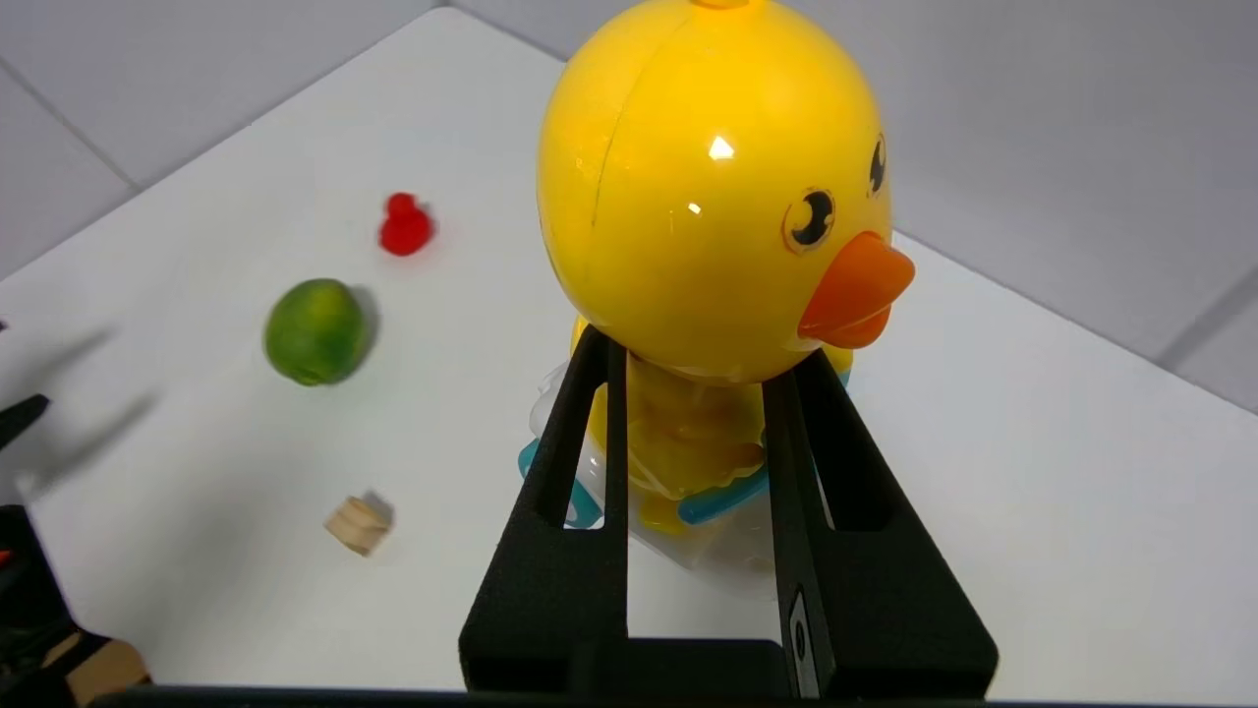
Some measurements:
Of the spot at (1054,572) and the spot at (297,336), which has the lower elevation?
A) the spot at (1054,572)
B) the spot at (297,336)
A

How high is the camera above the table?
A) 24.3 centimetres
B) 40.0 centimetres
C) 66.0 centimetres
B

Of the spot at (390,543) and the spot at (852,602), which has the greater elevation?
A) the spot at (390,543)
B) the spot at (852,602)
B

